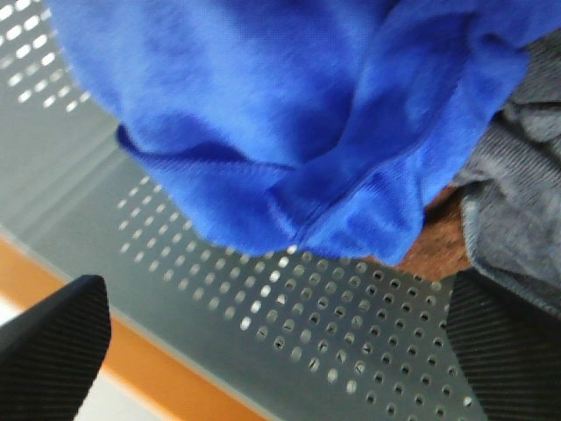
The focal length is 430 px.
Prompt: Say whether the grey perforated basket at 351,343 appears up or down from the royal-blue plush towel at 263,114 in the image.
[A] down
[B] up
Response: A

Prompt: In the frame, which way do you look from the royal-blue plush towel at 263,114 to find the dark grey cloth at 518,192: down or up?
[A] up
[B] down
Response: B

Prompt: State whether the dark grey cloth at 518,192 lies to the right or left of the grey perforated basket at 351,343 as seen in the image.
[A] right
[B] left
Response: A

